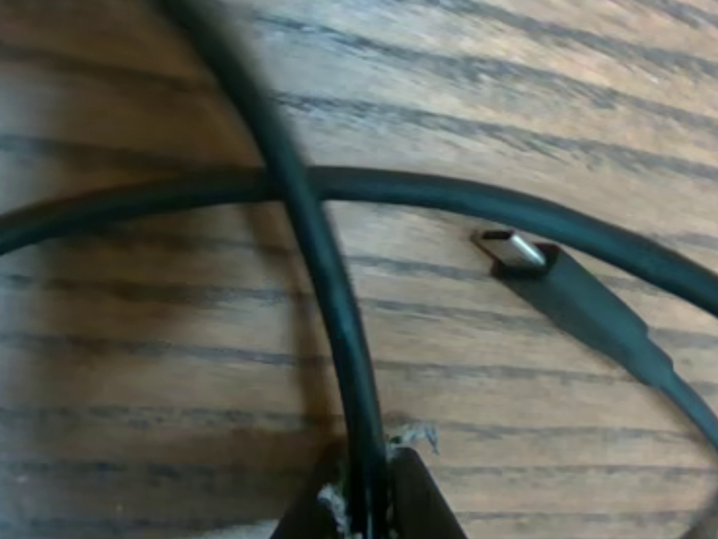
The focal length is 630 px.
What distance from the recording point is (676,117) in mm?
104

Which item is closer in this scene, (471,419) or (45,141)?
(45,141)

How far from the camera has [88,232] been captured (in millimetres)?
79

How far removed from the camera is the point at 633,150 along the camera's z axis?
10.3cm

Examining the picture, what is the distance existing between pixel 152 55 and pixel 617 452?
0.340ft

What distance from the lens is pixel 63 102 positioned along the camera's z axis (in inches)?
2.95

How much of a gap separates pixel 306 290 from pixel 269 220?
11mm

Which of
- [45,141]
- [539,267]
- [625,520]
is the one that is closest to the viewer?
[45,141]

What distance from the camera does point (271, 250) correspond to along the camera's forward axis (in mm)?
87

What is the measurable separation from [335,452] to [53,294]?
43 mm

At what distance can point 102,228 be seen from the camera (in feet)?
0.262

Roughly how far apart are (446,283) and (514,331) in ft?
0.052

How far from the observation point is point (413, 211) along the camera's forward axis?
93mm

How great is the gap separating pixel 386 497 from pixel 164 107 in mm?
60

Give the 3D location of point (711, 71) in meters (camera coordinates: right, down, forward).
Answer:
(0.060, -0.034, 0.104)

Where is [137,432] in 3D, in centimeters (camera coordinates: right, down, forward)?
(-3.0, 2.2, 8.8)

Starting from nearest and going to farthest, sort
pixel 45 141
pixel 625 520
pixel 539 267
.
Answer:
1. pixel 45 141
2. pixel 539 267
3. pixel 625 520

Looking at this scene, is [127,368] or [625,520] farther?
[625,520]

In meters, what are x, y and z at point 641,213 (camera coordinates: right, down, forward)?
(0.048, -0.010, 0.106)

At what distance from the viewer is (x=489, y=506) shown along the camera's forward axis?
11.1cm

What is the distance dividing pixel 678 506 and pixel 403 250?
0.085 m

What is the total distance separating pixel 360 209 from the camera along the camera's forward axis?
3.55 inches

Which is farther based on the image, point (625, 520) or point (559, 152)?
point (625, 520)
